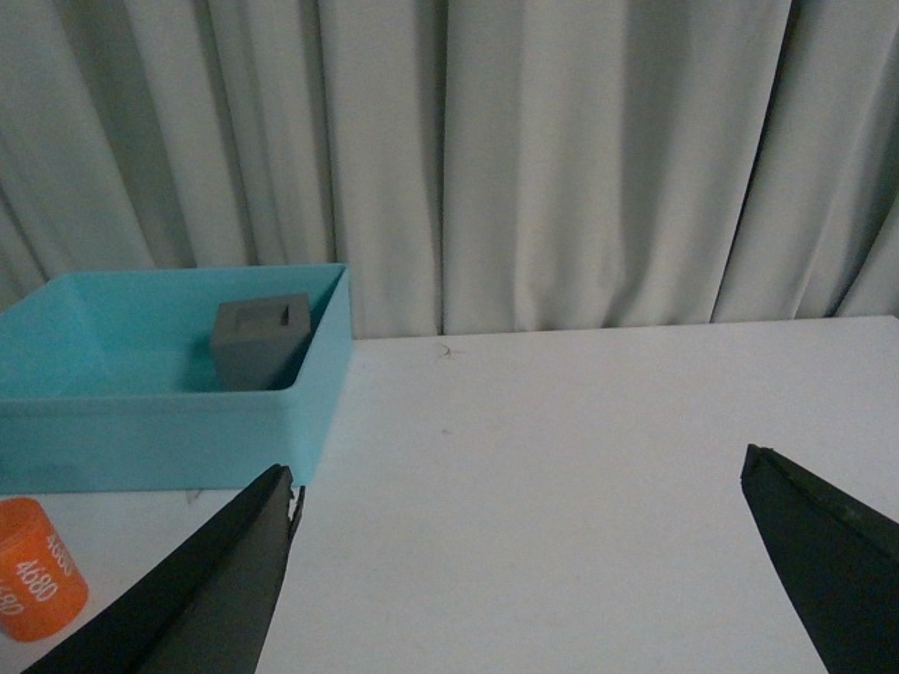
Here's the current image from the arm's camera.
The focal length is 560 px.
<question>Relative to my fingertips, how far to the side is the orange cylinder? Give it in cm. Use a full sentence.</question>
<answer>The off-center distance of the orange cylinder from the gripper centerline is 25.9 centimetres to the left.</answer>
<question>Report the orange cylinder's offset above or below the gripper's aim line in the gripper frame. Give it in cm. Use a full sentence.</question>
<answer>In the wrist camera image, the vertical offset of the orange cylinder from the gripper's pointing line is 22.8 centimetres down.</answer>
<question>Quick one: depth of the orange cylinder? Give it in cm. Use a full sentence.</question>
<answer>The camera is separated from the orange cylinder by 34.0 centimetres.</answer>
